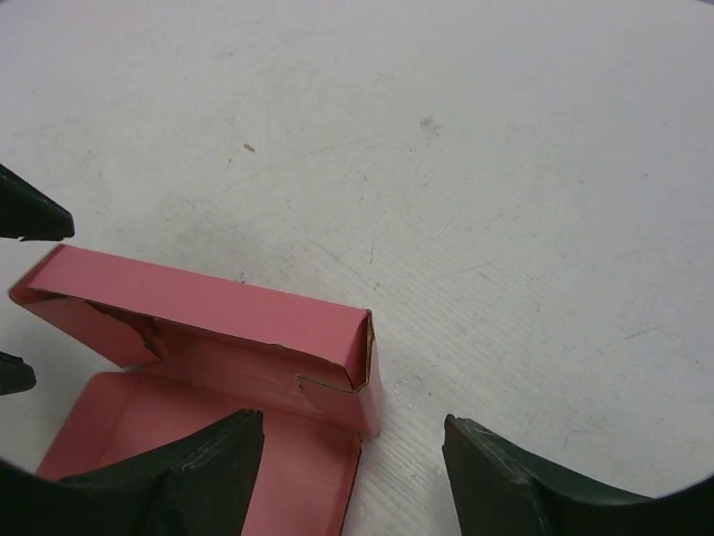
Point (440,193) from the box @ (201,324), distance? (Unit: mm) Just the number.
175
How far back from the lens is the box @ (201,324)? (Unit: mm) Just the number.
143
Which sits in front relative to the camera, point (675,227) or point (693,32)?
point (675,227)
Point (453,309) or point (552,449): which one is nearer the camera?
point (552,449)
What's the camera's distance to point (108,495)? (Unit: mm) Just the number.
62
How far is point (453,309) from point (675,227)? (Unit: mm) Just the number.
134
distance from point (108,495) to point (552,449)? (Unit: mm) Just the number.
179
